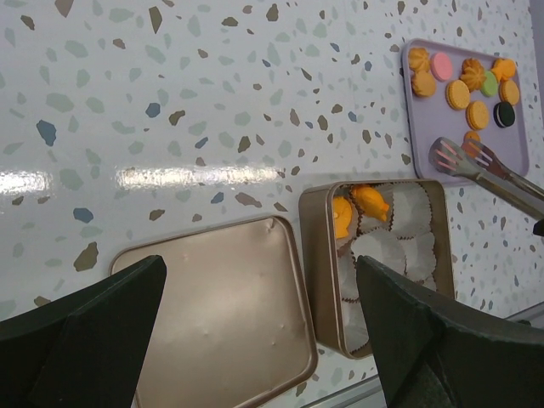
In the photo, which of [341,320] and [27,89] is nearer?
[27,89]

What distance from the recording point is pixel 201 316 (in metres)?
0.32

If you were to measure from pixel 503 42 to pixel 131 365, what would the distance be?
78.5cm

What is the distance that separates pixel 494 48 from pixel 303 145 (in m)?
0.48

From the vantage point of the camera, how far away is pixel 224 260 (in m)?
0.33

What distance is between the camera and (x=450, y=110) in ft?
1.71

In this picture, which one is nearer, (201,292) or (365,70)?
(201,292)

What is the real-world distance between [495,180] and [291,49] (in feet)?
0.95

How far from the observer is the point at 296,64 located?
0.39 m

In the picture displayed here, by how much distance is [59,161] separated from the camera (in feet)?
0.90

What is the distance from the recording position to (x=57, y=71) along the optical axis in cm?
27.6

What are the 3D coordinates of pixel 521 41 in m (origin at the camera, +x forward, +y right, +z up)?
(0.651, 0.484, 0.328)

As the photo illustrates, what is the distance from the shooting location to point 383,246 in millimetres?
405

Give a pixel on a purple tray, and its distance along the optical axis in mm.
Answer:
(422, 136), 486 mm

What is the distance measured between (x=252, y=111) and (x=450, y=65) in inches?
14.23

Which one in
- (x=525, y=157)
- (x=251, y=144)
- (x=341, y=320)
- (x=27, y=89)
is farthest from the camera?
(x=525, y=157)

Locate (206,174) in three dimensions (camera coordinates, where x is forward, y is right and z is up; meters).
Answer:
(0.331, -0.071, 0.032)

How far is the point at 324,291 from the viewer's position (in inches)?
13.61
